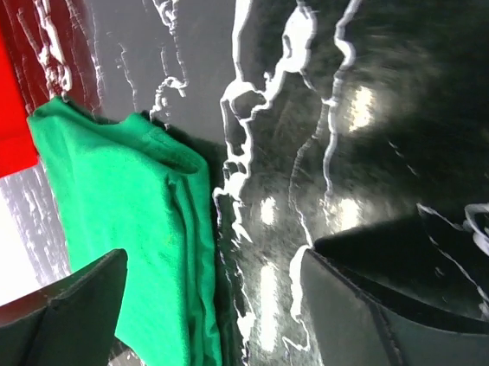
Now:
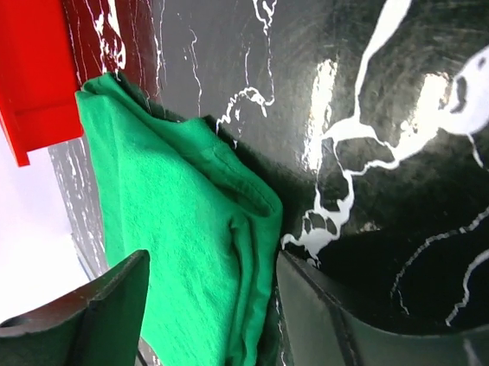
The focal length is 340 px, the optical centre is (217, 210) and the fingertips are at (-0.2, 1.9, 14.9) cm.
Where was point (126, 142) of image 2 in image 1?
[78, 146]
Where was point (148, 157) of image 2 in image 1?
[98, 153]
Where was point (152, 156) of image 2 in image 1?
[101, 150]
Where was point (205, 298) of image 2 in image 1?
[161, 260]
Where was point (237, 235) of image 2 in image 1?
[175, 191]
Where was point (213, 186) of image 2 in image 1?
[152, 160]
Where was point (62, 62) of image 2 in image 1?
[11, 97]
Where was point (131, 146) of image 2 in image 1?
[83, 148]
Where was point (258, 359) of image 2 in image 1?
[217, 316]
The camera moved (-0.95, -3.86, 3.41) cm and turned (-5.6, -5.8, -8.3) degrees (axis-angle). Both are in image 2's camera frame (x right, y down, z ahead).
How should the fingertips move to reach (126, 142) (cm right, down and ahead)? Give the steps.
Match in image 1: (78, 146)
Lens distortion: small
With the camera's turn undone = (78, 146) rotated by (5.6, 5.8, 8.3) degrees = (126, 97)
Parallax in y = 97 - 142 = -45 px
Pixels from centre = 97 - 210 = -113 px
Depth = (focal length * move down - pixels from centre * move ahead) / parallax = (340 * (-3.86) - (-113) * 3.41) / (-45) = (-1312.4 - (-385.33)) / (-45) = -927.07 / (-45) = 20.6 cm
Right of the camera = (x - centre x) * depth / focal length = (126 - 217) * 20.6 / 340 = -5.5 cm
Down from the camera = (y - centre y) * depth / focal length = (142 - 210) * 20.6 / 340 = -4.1 cm
From the fingertips = (right, down, depth) - fingertips = (-5.5, -4.1, 20.6) - (-0.2, 1.9, 14.9) = (-5.3, -6.0, 5.7) cm
Would the fingertips close on that exact spot? no
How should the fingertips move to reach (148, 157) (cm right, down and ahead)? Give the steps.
Match in image 1: (98, 153)
Lens distortion: small
With the camera's turn undone = (98, 153) rotated by (5.6, 5.8, 8.3) degrees = (145, 106)
Parallax in y = 106 - 157 = -51 px
Pixels from centre = 106 - 210 = -104 px
Depth = (focal length * move down - pixels from centre * move ahead) / parallax = (340 * (-3.86) - (-104) * 3.41) / (-51) = (-1312.4 - (-354.64)) / (-51) = -957.76 / (-51) = 18.8 cm
Right of the camera = (x - centre x) * depth / focal length = (148 - 217) * 18.8 / 340 = -3.8 cm
Down from the camera = (y - centre y) * depth / focal length = (157 - 210) * 18.8 / 340 = -2.9 cm
From the fingertips = (right, down, depth) - fingertips = (-3.8, -2.9, 18.8) - (-0.2, 1.9, 14.9) = (-3.6, -4.8, 3.9) cm
Would the fingertips close on that exact spot? no
